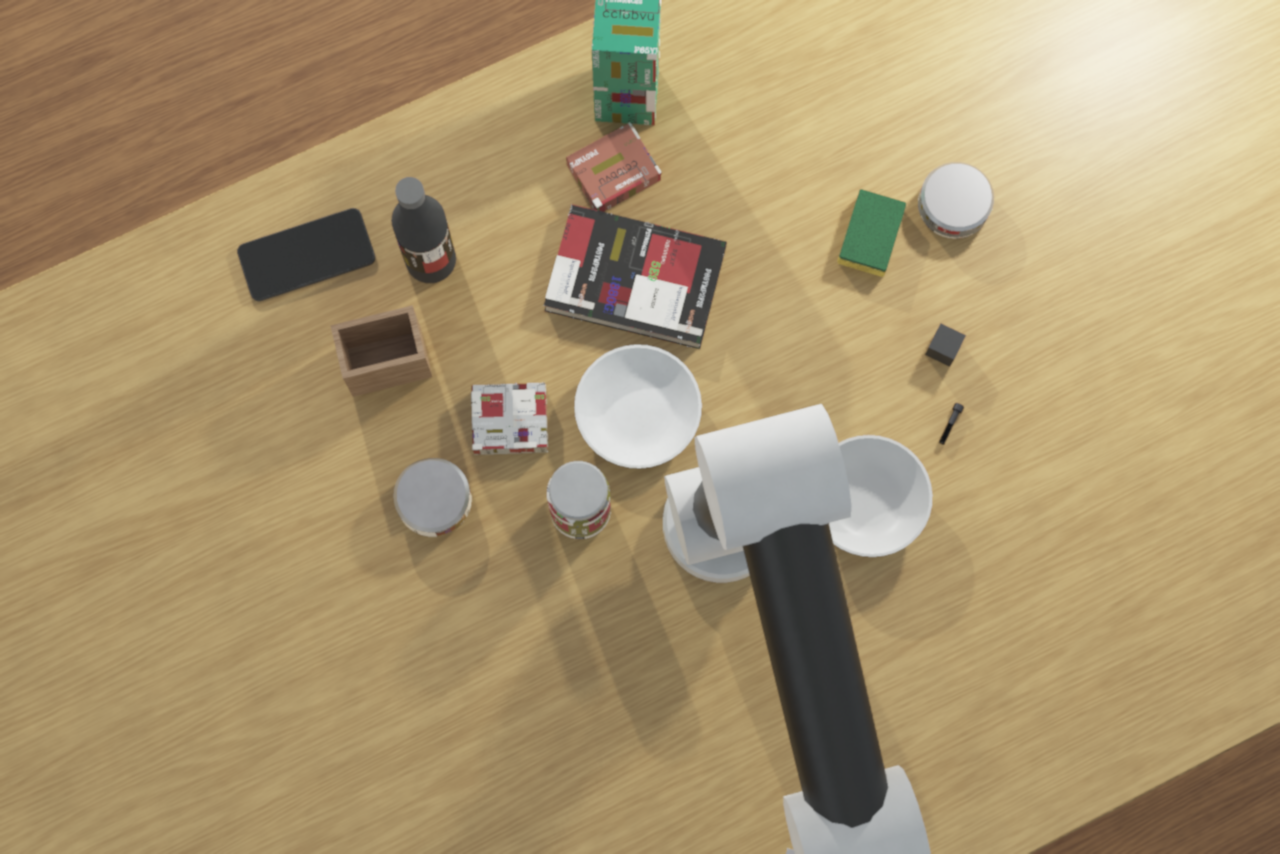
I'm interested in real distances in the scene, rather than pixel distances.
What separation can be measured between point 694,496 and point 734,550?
0.09 meters

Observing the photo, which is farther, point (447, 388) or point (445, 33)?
point (445, 33)

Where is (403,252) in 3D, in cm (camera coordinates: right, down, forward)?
(-26.5, -19.6, 227.0)

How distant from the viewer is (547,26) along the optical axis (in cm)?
340.5

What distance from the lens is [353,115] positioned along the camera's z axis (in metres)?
3.37

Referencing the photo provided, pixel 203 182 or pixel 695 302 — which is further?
pixel 203 182

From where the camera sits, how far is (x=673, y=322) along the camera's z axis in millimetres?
2319

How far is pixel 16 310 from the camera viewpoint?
7.688 ft

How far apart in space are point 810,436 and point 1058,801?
0.75 meters

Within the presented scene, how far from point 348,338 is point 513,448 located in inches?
8.89

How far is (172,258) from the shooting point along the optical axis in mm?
2359

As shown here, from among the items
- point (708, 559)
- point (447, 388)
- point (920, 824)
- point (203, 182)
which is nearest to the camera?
point (920, 824)

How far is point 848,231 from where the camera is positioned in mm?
2342

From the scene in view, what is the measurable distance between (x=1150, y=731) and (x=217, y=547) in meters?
1.06

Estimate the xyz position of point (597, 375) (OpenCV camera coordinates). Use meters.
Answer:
(-0.049, -0.059, 2.310)

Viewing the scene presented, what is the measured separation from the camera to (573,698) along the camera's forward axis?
2241 mm

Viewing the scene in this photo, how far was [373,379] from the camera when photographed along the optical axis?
227.5 centimetres
